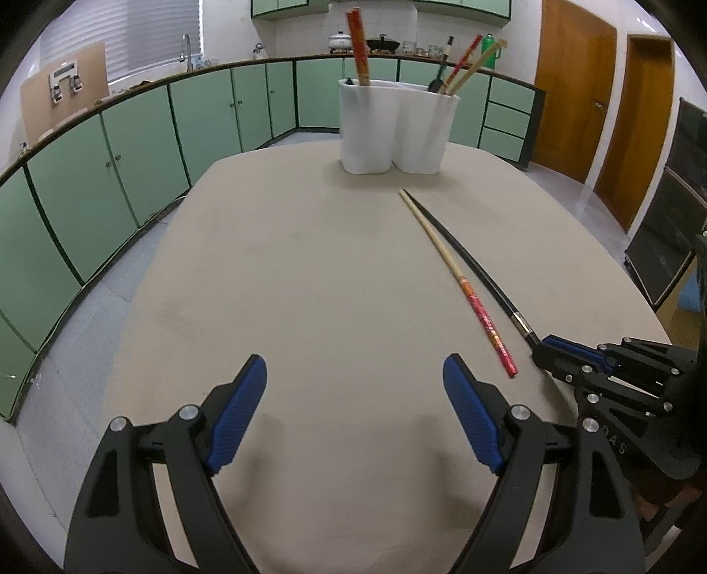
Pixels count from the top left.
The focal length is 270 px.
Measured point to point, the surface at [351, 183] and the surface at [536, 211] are 9.8 inches apart.
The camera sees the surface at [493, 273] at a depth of 8.2 inches.
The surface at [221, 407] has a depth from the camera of 3.0 inches.
